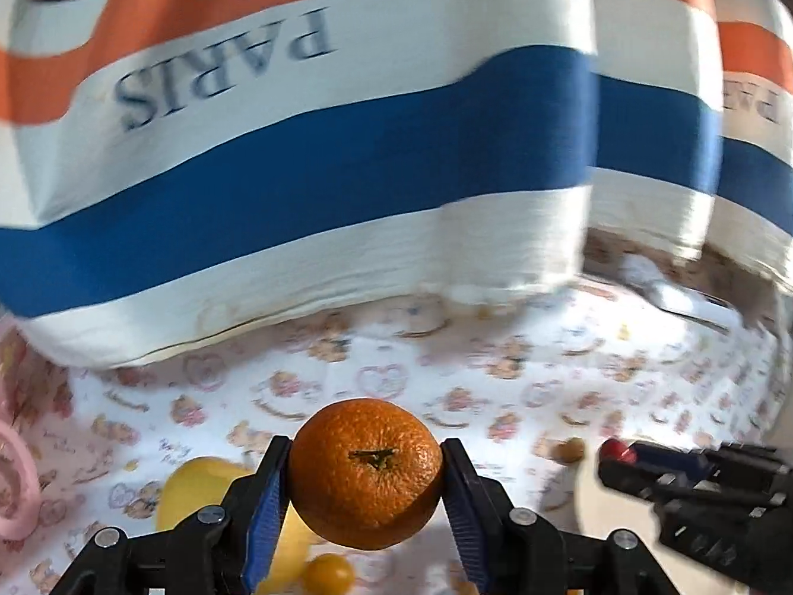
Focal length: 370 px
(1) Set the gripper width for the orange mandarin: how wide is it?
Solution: 0.04 metres wide.
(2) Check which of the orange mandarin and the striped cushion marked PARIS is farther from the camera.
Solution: The striped cushion marked PARIS, I'd say.
